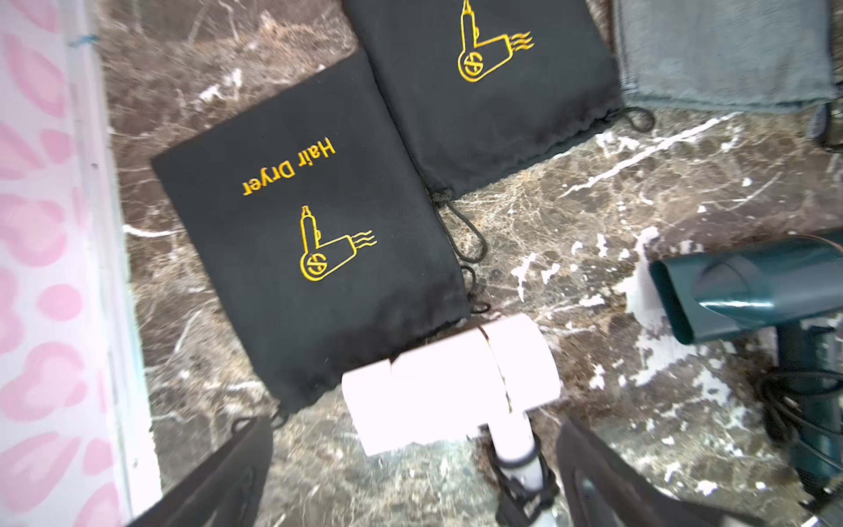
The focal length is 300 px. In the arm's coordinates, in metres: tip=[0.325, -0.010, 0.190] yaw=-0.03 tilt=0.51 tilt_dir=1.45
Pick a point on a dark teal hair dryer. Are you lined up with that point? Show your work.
Dark teal hair dryer: pixel (751, 288)
Spot straight below the gripper: (403, 330)
Offset right in the picture ~ 0.265 m
Offset up in the picture ~ 0.036 m
Picture right, in the arm's axes = (cos(yaw), sin(yaw)) = (cos(-0.03), sin(-0.03)) = (1.000, -0.030)
Picture up, in the arm's axes = (-sin(yaw), cos(yaw)) = (0.030, 1.000)
Move = offset right * picture right + offset up * picture up = 0.265 * (1.000, -0.030) + 0.036 * (0.030, 1.000) = (0.266, 0.028) m
Goal = tip + move = (0.325, -0.010) + (0.266, 0.028) = (0.591, 0.018) m
Length of the move = sqrt(0.266**2 + 0.028**2) = 0.267 m
Lined up (within 0.02 m)? 0.267 >= 0.02, so no
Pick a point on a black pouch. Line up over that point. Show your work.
Black pouch: pixel (294, 189)
Spot straight below the gripper: (403, 330)
Offset right in the picture ~ -0.099 m
Offset up in the picture ~ 0.120 m
Picture right, in the arm's axes = (cos(yaw), sin(yaw)) = (cos(-0.03), sin(-0.03)) = (1.000, -0.030)
Picture up, in the arm's axes = (-sin(yaw), cos(yaw)) = (0.030, 1.000)
Move = offset right * picture right + offset up * picture up = -0.099 * (1.000, -0.030) + 0.120 * (0.030, 1.000) = (-0.095, 0.123) m
Goal = tip + move = (0.325, -0.010) + (-0.095, 0.123) = (0.230, 0.113) m
Length of the move = sqrt((-0.095)**2 + 0.123**2) = 0.155 m
Lined up before the move (within 0.02 m)? 0.155 >= 0.02, so no
